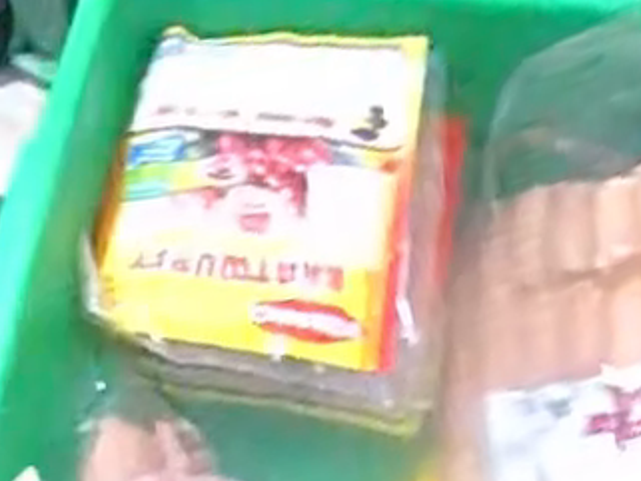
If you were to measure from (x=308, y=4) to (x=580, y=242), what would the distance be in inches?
5.51

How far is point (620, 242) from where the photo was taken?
1.635 feet

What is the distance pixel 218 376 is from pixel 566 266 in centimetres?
13.8

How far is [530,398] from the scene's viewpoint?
483 mm

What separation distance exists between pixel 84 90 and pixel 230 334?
0.346 feet

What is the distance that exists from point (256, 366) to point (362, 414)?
0.144 feet

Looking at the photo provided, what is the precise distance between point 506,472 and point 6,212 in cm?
19.2

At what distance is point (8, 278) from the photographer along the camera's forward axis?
1.466ft

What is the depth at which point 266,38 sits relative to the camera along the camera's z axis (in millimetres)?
530

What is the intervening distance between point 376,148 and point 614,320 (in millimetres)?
107

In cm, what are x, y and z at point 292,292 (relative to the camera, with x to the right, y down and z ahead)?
(-1.0, 1.8, 47.5)

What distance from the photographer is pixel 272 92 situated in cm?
51.6

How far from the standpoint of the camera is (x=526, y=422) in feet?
1.577

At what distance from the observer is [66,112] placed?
474 mm

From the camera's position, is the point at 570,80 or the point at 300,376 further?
the point at 570,80

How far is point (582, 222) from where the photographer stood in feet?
1.682

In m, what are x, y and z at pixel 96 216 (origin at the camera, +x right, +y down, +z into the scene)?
(-0.083, -0.009, 0.494)

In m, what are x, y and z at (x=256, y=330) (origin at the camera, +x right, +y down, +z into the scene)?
(-0.022, 0.031, 0.461)

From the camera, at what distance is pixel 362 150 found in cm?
50.7
